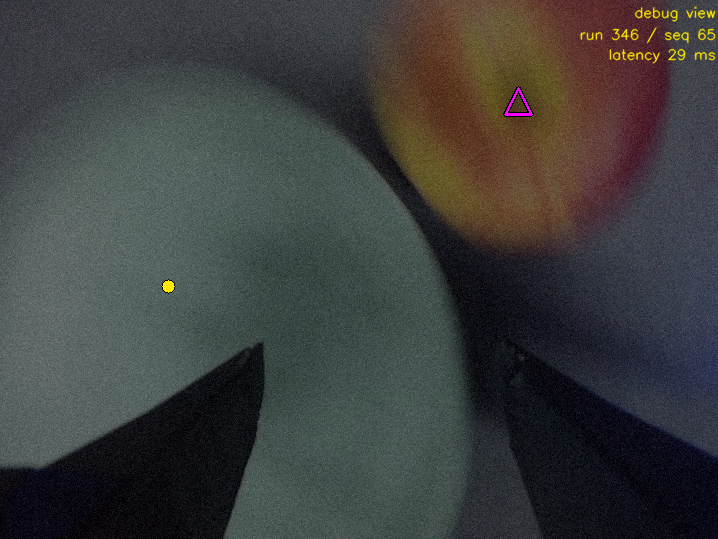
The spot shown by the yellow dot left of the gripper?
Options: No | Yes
Yes
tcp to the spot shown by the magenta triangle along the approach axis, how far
1.1 cm.
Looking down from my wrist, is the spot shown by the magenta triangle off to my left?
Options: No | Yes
No
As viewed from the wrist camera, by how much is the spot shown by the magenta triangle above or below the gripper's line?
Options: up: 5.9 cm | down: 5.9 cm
up: 5.9 cm
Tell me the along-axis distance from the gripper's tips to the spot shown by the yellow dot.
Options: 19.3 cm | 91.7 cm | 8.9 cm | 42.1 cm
8.9 cm
